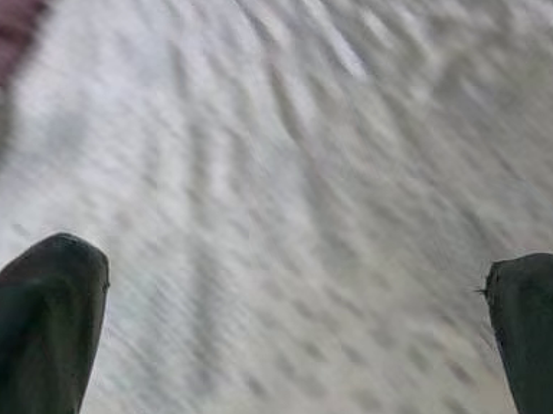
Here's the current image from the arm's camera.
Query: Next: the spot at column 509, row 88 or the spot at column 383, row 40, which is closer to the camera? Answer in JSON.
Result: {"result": "spot at column 509, row 88"}
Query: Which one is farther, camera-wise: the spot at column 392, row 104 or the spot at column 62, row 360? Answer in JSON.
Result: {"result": "spot at column 392, row 104"}
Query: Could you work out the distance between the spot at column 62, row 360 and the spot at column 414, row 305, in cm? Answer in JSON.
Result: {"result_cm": 20.8}
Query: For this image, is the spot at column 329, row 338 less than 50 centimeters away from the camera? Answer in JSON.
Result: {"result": true}
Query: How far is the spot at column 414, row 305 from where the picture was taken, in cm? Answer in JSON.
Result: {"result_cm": 26.4}
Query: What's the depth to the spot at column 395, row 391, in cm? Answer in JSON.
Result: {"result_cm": 22.6}
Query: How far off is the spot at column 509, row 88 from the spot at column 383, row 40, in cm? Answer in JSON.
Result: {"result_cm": 11.9}
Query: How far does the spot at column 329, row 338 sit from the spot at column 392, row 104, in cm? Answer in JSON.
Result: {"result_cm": 22.3}
